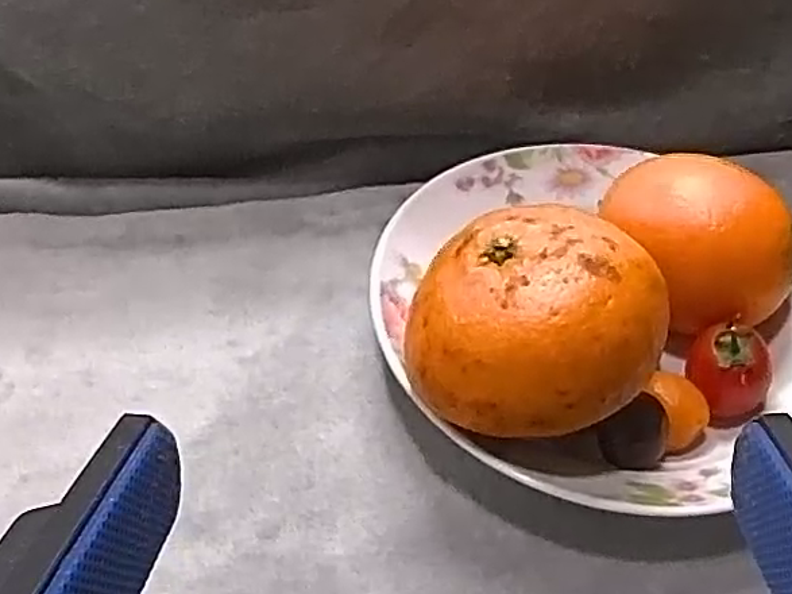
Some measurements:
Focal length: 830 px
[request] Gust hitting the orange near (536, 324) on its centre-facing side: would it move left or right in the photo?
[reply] Right.
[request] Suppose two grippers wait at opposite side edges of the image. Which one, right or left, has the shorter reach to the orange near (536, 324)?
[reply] Right.
